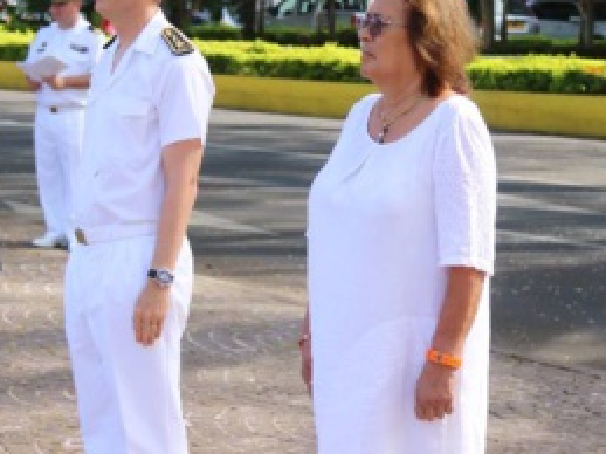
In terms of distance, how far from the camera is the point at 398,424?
4.78m

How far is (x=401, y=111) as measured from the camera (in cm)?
487

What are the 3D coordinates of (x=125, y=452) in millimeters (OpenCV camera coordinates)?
(-490, 622, 6079)

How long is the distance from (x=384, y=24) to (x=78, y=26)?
9.61 m

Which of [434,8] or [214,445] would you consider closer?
[434,8]

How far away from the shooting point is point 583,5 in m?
38.8

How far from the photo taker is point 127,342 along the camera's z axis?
601 cm

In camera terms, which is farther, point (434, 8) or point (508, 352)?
point (508, 352)

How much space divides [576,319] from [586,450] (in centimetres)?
360

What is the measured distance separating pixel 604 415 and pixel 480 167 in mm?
4555

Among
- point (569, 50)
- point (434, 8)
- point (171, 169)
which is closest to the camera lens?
point (434, 8)

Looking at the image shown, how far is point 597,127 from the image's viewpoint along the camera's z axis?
26.0 meters

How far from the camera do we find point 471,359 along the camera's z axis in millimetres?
4869

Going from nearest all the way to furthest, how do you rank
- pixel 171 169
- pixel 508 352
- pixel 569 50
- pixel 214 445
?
pixel 171 169 → pixel 214 445 → pixel 508 352 → pixel 569 50

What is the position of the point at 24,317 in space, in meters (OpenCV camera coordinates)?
(-1.45, 0.47, 11.48)

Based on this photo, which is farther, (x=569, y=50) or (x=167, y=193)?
(x=569, y=50)

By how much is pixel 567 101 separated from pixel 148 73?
823 inches

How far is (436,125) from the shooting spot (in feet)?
15.7

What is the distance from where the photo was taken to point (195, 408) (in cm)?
907

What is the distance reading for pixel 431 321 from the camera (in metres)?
4.79

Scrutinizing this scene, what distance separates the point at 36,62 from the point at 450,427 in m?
9.60

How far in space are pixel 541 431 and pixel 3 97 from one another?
2433 cm

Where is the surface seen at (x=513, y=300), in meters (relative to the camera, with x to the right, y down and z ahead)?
(1.19, 0.42, 12.60)
